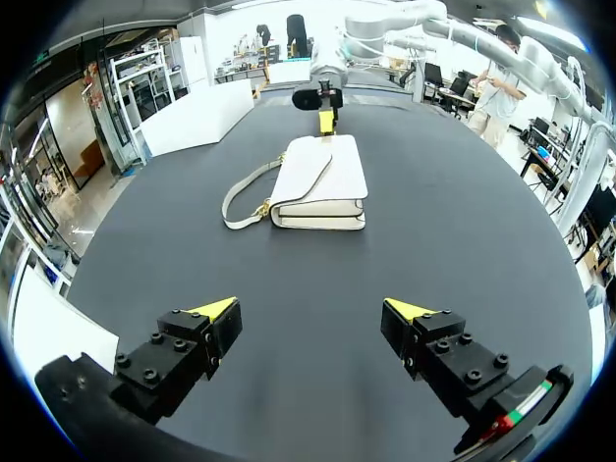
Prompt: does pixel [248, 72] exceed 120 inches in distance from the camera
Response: yes

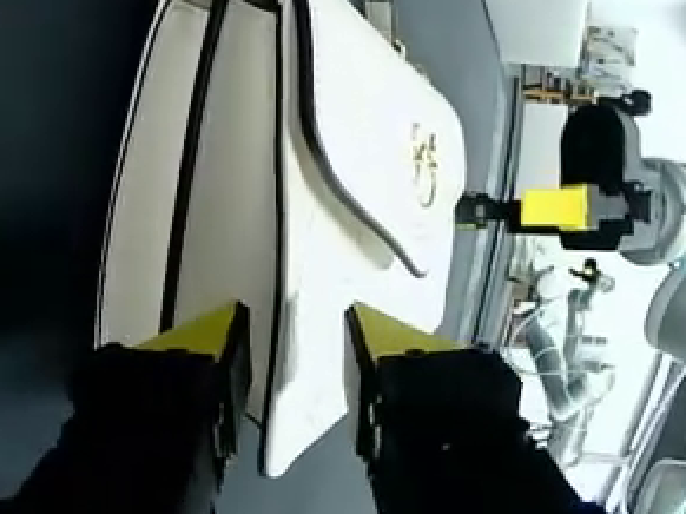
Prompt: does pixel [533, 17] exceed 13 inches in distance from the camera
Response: yes

